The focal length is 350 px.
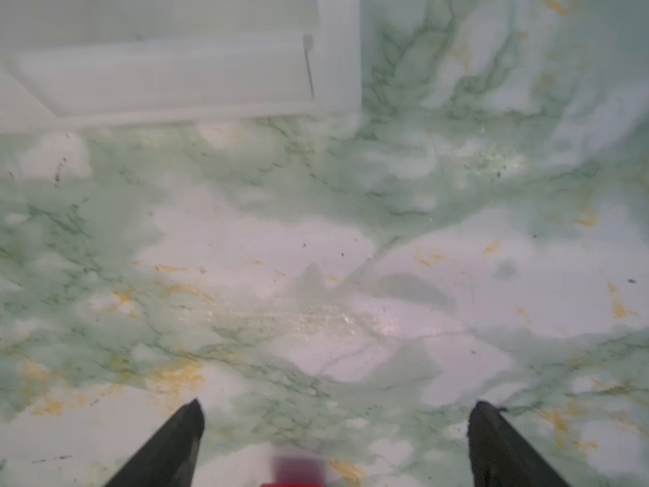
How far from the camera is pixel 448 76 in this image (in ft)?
0.437

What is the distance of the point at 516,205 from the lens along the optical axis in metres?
0.144

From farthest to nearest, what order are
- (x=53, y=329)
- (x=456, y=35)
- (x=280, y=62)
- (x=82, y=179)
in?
(x=53, y=329) > (x=82, y=179) > (x=456, y=35) > (x=280, y=62)

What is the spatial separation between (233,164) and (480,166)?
10.5cm

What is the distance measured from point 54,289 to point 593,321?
25.9 centimetres

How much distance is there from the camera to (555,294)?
0.152 m

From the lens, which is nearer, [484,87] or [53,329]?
[484,87]

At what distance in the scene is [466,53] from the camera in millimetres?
130

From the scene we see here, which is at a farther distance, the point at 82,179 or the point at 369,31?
the point at 82,179

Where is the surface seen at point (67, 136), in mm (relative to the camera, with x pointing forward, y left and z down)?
(158, 117, -46)

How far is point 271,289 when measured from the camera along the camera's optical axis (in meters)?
0.167

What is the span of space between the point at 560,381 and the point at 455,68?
141 millimetres

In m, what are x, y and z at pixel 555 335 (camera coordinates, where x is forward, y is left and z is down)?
(0.157, -0.105, 0.038)

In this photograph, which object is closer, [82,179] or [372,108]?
[372,108]

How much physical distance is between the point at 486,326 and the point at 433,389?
3.9cm

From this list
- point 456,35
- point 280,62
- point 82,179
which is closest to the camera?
point 280,62

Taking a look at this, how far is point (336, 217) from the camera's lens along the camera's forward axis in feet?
0.504

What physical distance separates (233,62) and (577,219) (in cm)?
14.5

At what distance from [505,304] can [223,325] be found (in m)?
0.133

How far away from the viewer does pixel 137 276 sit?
17.3 centimetres

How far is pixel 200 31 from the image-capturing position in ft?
0.447

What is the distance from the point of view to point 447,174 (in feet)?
0.470

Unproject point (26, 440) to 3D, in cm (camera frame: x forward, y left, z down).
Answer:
(21.1, 17.4, 10.7)
